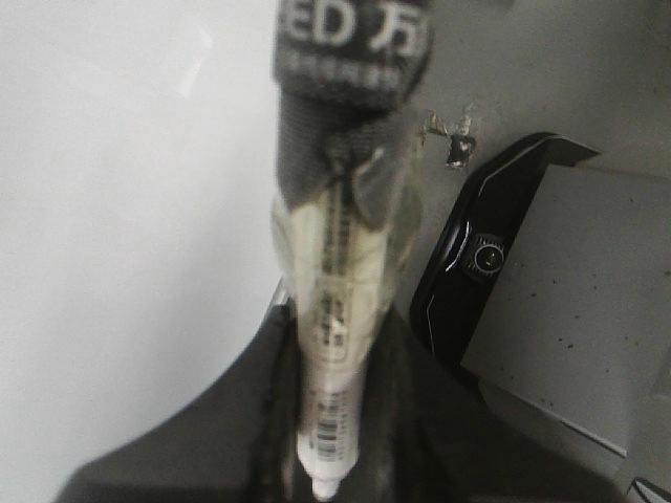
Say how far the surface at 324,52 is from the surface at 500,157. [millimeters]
~999 millimeters
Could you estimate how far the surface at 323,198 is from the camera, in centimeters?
~8.5 centimeters
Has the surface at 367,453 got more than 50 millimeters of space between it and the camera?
yes
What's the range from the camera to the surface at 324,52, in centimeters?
~7.5 centimeters
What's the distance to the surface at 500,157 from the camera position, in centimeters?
~101.3 centimeters
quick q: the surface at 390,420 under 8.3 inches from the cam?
yes
